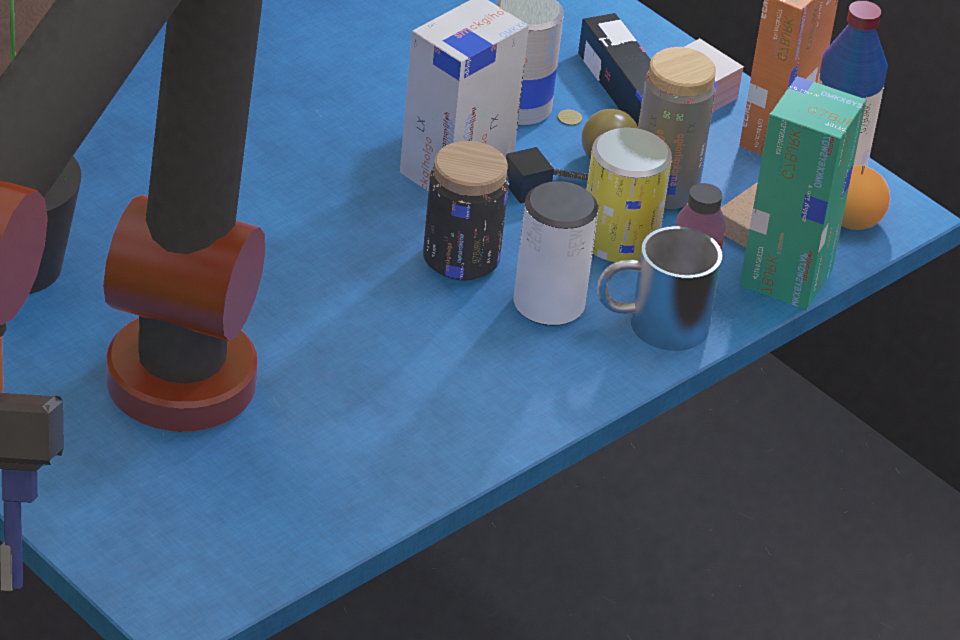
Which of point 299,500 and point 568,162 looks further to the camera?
point 568,162

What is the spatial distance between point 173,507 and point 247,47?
0.397 metres

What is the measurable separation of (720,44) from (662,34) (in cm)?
43.1

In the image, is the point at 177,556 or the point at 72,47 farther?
the point at 177,556

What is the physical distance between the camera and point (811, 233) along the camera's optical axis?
9.573 ft

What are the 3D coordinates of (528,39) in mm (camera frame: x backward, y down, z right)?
(-3080, -269, 47)

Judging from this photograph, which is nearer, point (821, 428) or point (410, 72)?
point (410, 72)

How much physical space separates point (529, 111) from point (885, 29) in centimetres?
54.5

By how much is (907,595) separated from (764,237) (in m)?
0.765

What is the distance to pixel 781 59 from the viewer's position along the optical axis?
307.0 centimetres

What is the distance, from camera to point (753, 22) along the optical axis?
3.655 metres

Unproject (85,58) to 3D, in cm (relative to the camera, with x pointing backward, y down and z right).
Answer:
(-237.3, -19.4, -29.2)

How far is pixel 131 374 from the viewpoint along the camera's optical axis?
277.3 cm

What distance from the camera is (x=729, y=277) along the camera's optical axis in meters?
3.000

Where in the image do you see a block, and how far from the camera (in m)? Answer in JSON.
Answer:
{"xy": [527, 171], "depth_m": 3.042}

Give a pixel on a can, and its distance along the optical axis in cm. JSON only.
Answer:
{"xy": [627, 190], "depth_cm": 294.0}

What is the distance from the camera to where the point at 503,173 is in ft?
9.528

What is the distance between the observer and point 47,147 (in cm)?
234.0

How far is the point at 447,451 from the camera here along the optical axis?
2784 mm
